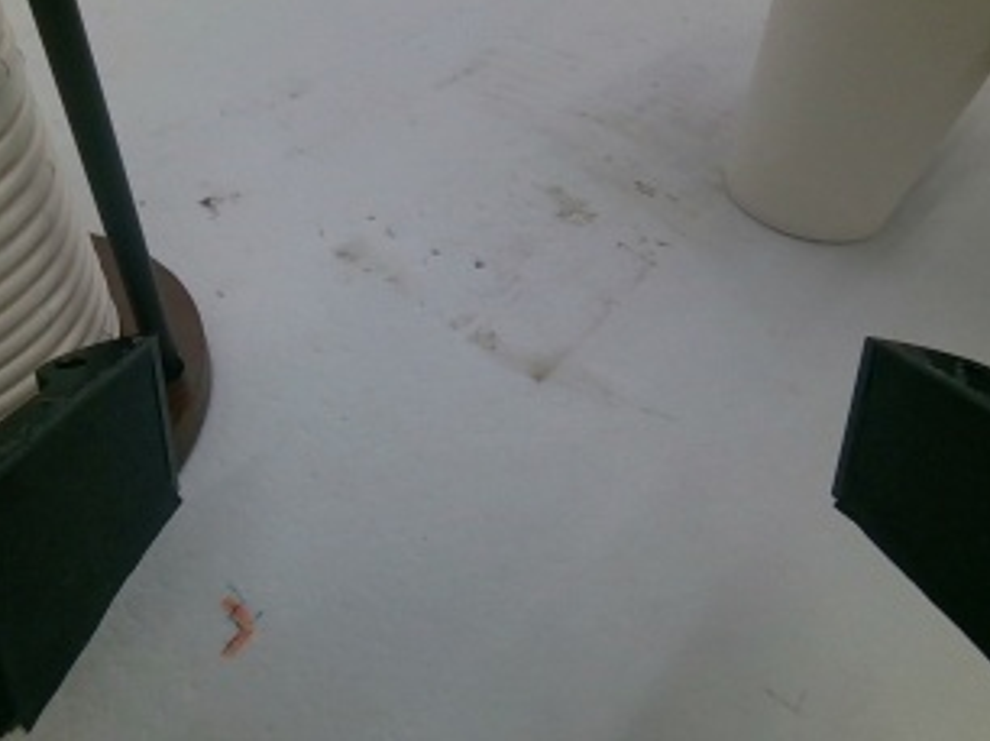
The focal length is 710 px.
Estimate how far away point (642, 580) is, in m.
0.144
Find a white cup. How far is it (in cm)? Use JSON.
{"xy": [884, 37], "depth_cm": 17.7}
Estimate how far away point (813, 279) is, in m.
0.216
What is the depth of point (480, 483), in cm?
15.8
